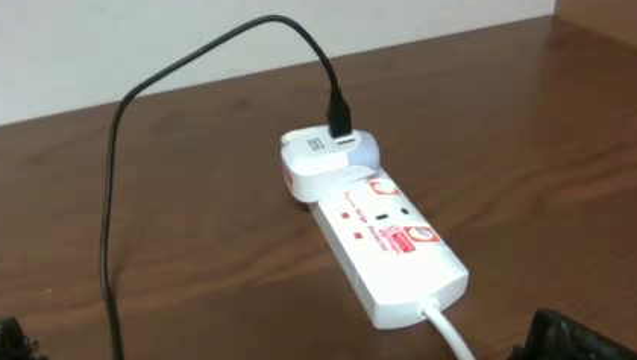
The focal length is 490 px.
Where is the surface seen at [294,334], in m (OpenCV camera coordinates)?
(-0.015, 0.093, 0.297)

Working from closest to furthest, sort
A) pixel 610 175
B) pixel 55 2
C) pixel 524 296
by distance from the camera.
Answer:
pixel 524 296 → pixel 610 175 → pixel 55 2

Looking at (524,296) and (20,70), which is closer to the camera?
(524,296)

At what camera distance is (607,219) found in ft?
1.218

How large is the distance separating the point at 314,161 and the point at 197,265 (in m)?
0.112

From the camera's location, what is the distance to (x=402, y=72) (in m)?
0.599

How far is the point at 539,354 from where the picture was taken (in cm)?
9.3

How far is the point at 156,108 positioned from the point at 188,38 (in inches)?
3.59

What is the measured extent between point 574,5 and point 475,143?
355 mm

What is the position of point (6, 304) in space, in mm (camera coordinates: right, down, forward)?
(-222, 89, 327)

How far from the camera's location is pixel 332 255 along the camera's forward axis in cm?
35.0

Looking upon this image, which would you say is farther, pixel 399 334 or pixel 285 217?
pixel 285 217

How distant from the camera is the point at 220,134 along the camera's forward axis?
19.97 inches

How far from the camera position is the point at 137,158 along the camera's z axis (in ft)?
1.569

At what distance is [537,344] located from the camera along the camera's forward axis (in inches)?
3.67

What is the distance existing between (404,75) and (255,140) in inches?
8.26

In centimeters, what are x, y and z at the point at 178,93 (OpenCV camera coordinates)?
(-17.5, -10.8, 59.8)

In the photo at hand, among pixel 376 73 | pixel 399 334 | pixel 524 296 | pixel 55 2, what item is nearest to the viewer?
pixel 399 334

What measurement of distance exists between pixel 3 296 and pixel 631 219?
1.487ft

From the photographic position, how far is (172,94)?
1.953ft

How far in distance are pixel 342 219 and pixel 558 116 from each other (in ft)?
0.906

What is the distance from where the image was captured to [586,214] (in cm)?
37.5

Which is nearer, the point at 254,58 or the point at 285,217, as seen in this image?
the point at 285,217
